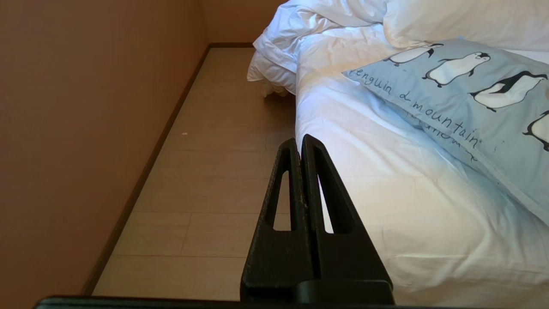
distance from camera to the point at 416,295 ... 48 centimeters
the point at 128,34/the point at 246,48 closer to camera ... The point at 128,34
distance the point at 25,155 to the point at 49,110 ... 16 centimeters
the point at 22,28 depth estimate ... 74 centimeters
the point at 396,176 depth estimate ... 54 centimeters
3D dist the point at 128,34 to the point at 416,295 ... 144 centimeters
